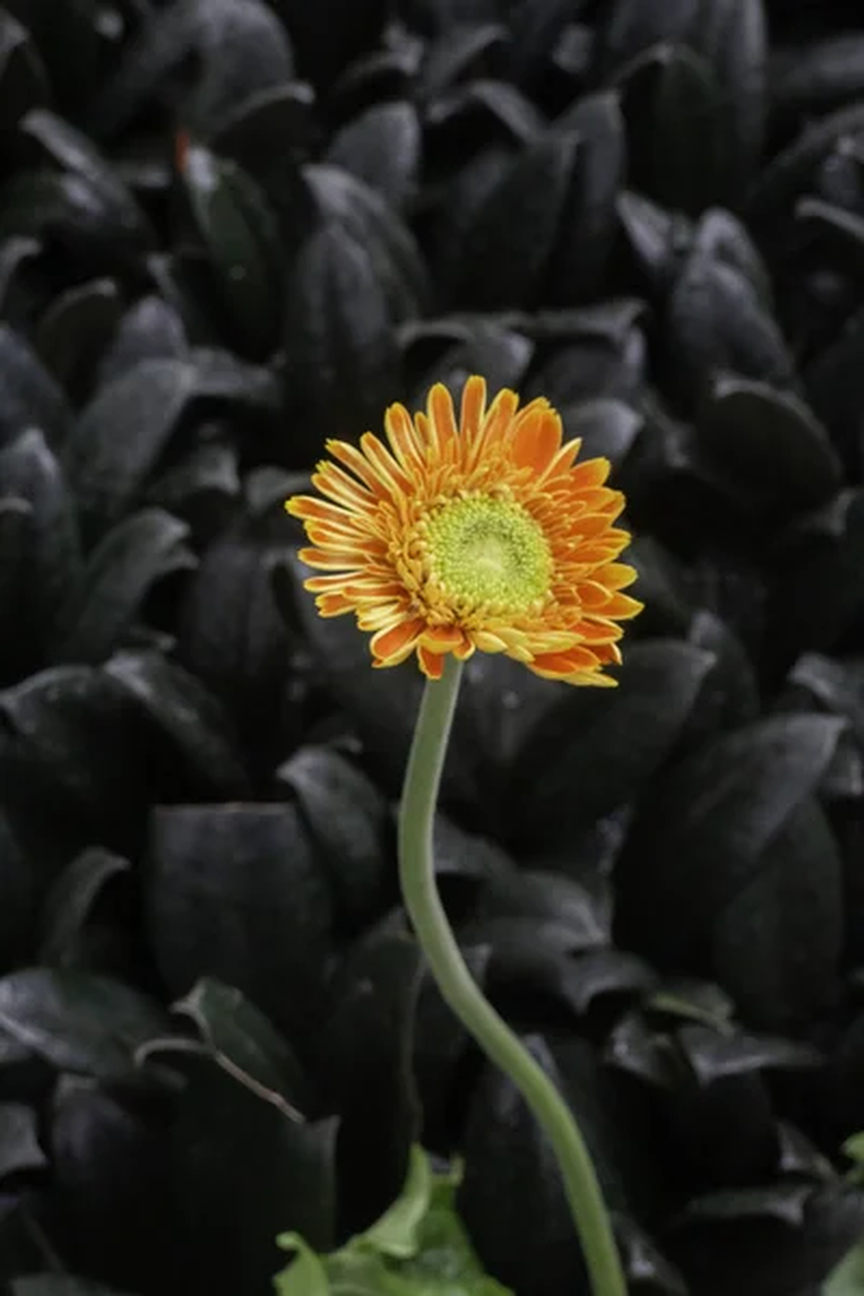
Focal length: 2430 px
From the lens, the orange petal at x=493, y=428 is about 21.8 in away.
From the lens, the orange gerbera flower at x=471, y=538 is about 20.9 in away.
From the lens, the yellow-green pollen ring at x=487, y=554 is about 20.8 in away.
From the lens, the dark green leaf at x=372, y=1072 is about 30.8 in away.
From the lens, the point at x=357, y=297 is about 38.8 in away.
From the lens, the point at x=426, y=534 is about 20.9 in away.
